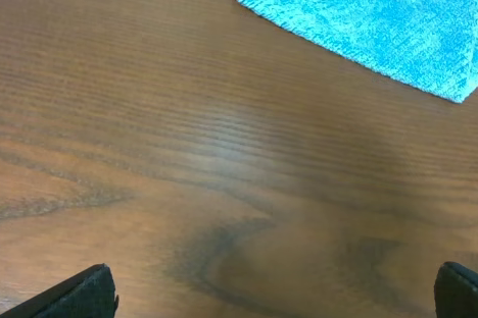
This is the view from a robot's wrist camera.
Query: how far forward along the gripper's pointing direction is the blue cloth at pixel 432,35 relative to the finger tips
Answer in mm. A rough figure will do.
Result: 208
Query: Does the blue cloth at pixel 432,35 appear on the left or right relative to the tool tip?
Result: right
Query: From the gripper's perspective, how far above or below its aim is the blue cloth at pixel 432,35 in mm? A rough figure will do. Positive means down.
Result: -59
